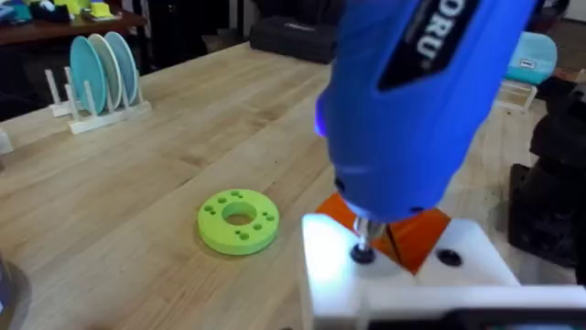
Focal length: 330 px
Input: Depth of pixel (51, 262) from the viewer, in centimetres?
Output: 32.0 cm
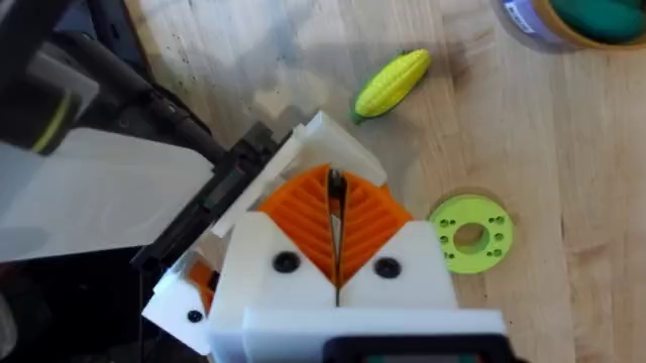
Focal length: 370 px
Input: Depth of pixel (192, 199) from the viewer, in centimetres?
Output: 20.3 cm
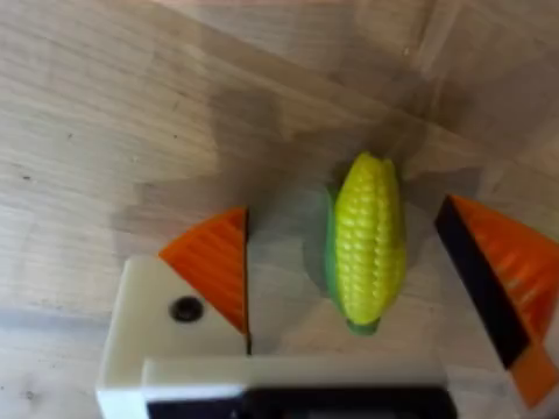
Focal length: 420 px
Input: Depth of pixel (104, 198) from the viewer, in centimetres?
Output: 17.2 cm
